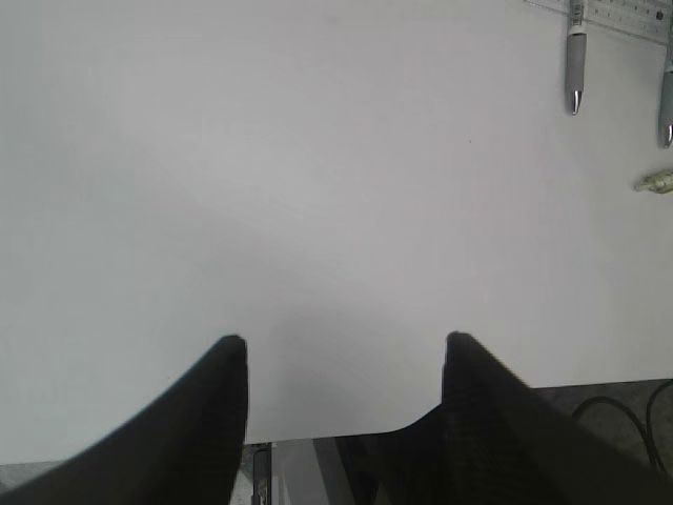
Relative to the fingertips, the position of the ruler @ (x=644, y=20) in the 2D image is higher.
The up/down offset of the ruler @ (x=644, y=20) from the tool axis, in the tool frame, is 3.2 in up.
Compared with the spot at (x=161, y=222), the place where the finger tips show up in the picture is lower.
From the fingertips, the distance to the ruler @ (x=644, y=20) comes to 15.3 in.
